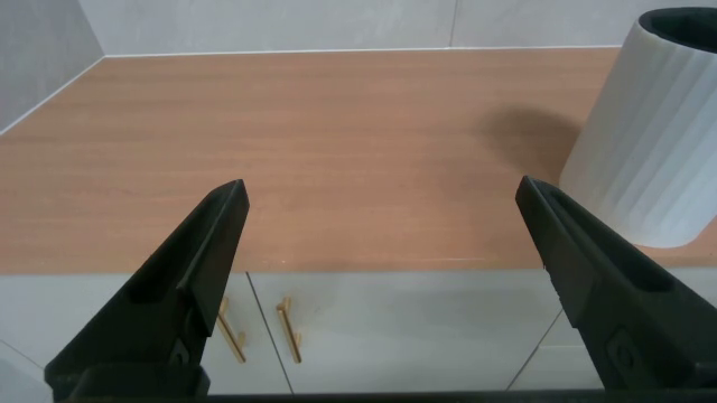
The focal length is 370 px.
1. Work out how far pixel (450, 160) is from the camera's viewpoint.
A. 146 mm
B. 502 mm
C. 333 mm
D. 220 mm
B
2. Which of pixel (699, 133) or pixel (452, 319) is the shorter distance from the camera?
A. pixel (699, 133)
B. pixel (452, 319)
A
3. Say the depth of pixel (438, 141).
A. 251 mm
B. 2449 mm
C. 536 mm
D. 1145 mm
C
